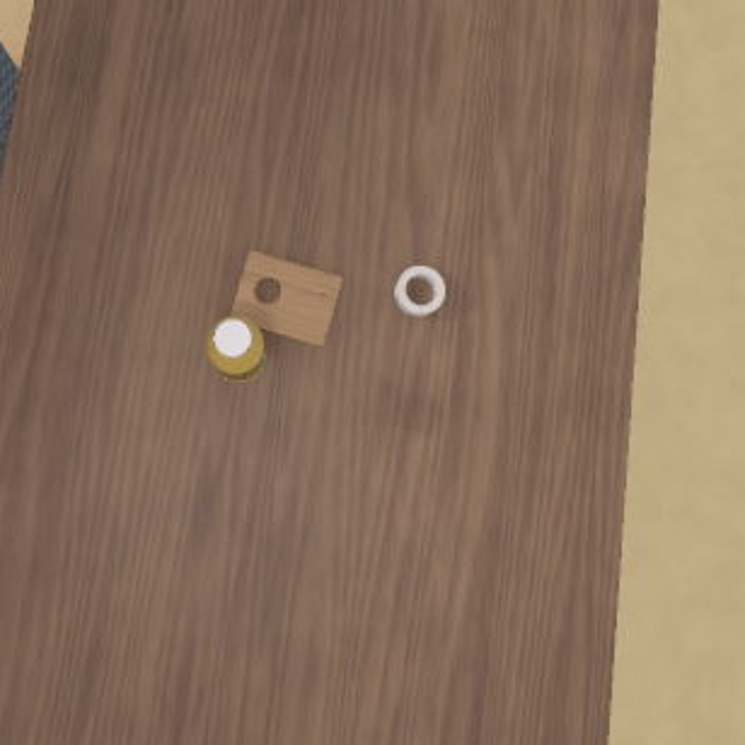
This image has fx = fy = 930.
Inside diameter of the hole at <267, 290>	26 mm
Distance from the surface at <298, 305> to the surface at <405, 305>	105 mm
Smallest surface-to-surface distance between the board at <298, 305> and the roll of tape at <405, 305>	54 mm
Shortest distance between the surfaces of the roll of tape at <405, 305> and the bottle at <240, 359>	141 mm
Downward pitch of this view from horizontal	82 degrees
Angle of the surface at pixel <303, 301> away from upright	90 degrees
